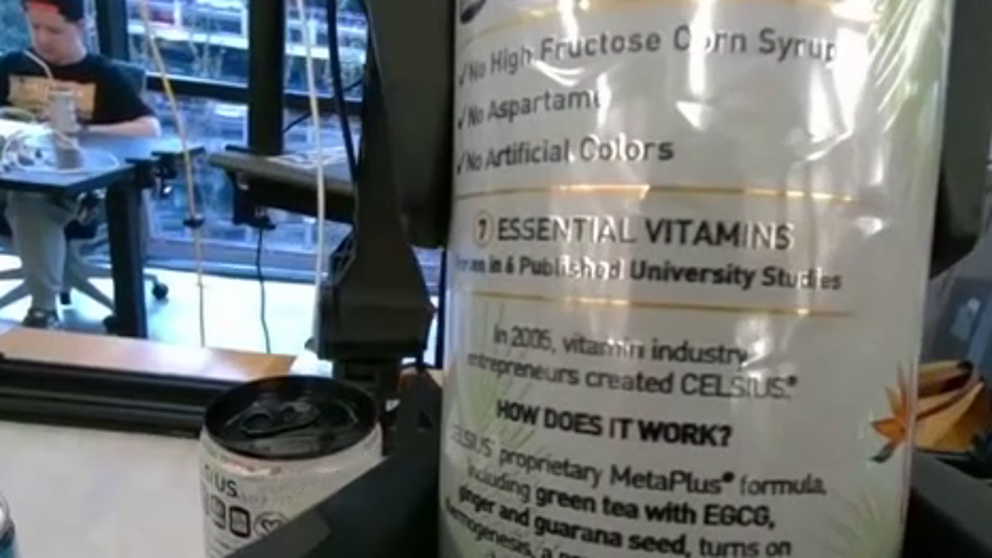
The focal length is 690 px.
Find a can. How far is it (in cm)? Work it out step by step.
Position in the image: (290, 427)
Opposite edges: (202, 484), (373, 402)
Span in pixels = √((373 − 202)² + (484 − 402)²) = 190 px
True span ≈ 5.8 cm
Depth = focal length × true span ÷ span in pixels = 690 × 5.8 ÷ 190 = 21.1 cm
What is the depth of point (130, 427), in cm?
54.6
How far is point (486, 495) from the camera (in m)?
0.071
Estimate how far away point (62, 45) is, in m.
2.333
